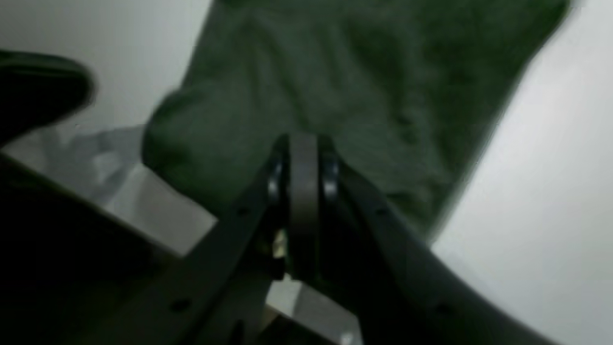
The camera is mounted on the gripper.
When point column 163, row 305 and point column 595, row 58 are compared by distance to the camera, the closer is point column 163, row 305.
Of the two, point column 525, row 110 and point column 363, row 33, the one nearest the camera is point column 525, row 110.
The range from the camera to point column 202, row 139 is 23.9 cm.
